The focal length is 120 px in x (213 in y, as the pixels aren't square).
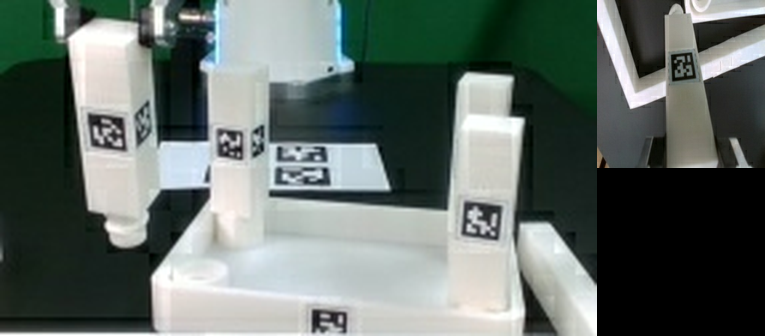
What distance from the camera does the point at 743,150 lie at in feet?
1.183

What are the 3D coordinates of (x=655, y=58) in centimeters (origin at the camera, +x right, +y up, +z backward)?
(-5.6, 2.8, -24.6)

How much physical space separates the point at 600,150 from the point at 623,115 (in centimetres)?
10.6

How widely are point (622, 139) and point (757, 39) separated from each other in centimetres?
33.8

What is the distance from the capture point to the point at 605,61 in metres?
0.241

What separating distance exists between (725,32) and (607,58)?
237 millimetres

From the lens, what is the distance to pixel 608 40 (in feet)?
0.647

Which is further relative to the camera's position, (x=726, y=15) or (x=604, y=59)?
(x=604, y=59)

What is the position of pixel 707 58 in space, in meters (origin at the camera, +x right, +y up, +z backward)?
(0.049, 0.027, -0.229)

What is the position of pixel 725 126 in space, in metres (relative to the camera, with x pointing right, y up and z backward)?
(0.117, -0.066, -0.321)

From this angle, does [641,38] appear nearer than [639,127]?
Yes

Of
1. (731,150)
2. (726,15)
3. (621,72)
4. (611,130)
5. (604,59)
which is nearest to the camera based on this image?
(731,150)

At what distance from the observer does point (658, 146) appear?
0.250 ft

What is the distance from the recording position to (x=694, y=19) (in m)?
0.190

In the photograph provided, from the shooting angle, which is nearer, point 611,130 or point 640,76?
point 640,76

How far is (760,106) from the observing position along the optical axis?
1.002ft

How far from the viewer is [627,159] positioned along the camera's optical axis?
1.130 feet

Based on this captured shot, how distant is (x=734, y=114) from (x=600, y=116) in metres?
0.335

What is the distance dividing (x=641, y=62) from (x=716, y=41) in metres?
0.156

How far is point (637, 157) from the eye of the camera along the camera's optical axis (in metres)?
0.346

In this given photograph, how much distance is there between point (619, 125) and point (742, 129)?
0.325 metres

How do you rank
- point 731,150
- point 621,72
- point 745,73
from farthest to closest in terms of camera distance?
point 745,73
point 621,72
point 731,150

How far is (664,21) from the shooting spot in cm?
22.2
